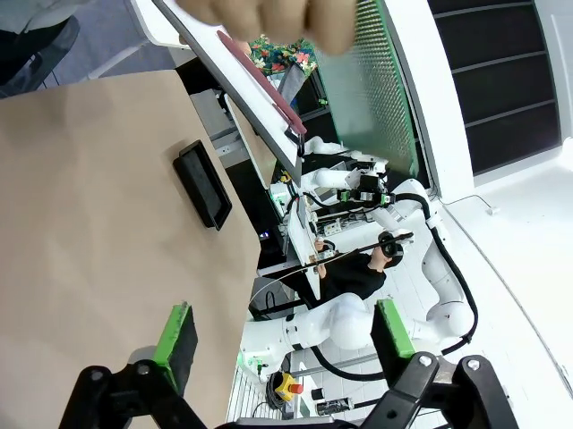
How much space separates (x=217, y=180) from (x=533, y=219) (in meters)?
4.36

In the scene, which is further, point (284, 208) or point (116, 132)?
point (284, 208)

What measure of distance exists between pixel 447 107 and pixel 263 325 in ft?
14.61

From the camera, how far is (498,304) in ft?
8.98

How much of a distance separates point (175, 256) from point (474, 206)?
4.81m

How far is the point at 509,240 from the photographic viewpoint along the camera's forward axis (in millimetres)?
3357

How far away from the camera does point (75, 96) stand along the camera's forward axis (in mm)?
390

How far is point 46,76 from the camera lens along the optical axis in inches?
35.91

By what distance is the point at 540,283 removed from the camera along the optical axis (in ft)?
8.61

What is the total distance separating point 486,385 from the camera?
8.1cm

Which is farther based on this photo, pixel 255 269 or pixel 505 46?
pixel 505 46

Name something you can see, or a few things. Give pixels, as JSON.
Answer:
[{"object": "circuit board", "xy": [372, 88]}]

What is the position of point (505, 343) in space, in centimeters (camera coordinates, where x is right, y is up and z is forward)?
(201.3, -114.0, 234.0)

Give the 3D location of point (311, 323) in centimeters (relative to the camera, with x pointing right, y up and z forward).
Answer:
(7.5, -30.9, 92.4)

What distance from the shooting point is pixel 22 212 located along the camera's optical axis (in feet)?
0.88

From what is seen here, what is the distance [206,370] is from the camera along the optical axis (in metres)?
0.51

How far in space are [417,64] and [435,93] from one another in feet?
1.61

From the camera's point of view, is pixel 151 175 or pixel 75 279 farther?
pixel 151 175
